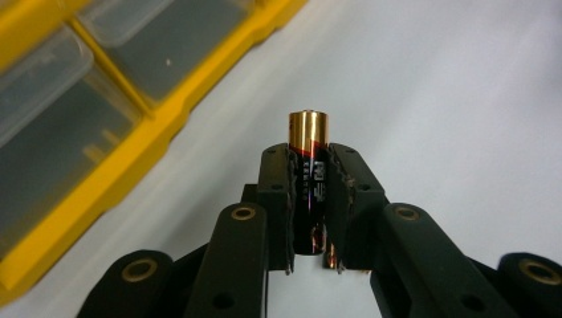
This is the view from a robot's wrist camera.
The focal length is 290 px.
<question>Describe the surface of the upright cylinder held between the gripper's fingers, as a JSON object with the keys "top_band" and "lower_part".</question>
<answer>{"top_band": "shiny plain gold or copper", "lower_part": "black with light printed lettering"}</answer>
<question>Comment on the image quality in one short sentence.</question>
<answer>The image is somewhat soft and grainy, with the yellow-edged item in the background a bit blurry.</answer>
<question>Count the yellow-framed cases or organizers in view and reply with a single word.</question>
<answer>One</answer>
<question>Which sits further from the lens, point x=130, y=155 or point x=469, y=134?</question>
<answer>point x=469, y=134</answer>
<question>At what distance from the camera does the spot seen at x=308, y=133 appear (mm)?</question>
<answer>approx. 91 mm</answer>
